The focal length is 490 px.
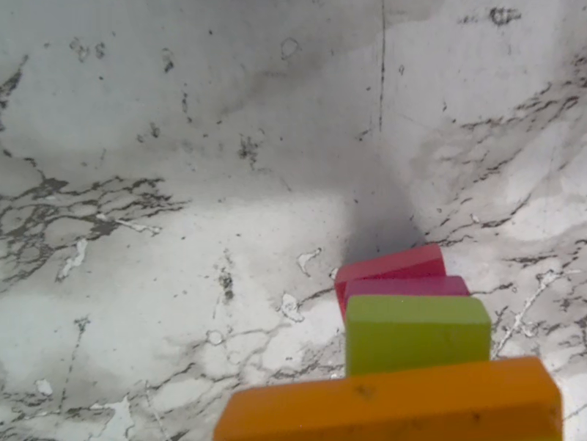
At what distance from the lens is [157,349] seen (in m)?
0.175

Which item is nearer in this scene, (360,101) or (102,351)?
(360,101)

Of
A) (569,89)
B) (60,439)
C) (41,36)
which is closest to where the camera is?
(569,89)

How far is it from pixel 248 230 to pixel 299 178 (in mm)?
22

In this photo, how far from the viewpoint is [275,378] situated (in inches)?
6.70

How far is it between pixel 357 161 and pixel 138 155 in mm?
67

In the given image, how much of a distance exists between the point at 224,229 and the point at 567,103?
0.370 ft

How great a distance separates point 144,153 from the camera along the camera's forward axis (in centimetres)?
16.3

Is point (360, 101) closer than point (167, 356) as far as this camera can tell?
Yes

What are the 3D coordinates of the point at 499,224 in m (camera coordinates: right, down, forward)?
(0.066, 0.001, 0.148)

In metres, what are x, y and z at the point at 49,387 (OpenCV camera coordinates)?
(-0.078, 0.052, 0.184)

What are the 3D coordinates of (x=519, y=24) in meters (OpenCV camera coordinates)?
(0.068, -0.055, 0.136)

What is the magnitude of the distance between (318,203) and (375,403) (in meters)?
0.083

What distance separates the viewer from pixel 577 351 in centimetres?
15.1

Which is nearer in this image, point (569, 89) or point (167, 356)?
point (569, 89)

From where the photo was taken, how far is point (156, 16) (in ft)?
0.507

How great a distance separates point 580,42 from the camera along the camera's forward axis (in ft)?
0.439

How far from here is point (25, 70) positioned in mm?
164

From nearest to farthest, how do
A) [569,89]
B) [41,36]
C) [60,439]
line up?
[569,89]
[41,36]
[60,439]

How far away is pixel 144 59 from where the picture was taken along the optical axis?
15.7 cm

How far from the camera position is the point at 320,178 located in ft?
0.508

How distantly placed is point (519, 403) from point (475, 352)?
0.021 metres

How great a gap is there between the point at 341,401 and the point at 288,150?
0.286 ft
